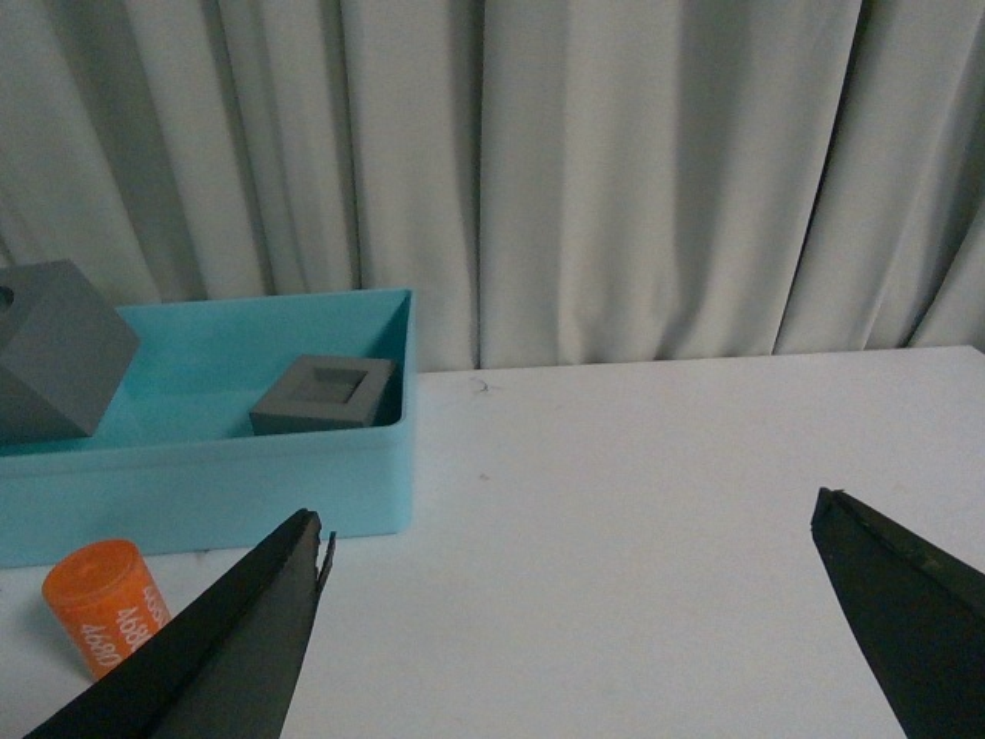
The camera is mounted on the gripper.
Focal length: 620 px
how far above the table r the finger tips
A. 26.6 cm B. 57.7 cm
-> A.
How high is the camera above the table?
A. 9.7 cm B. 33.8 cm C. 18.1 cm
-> B.
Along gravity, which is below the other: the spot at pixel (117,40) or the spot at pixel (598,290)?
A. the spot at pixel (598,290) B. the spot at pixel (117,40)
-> A.
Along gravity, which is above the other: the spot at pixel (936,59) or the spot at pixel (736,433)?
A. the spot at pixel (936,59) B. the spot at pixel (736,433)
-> A.
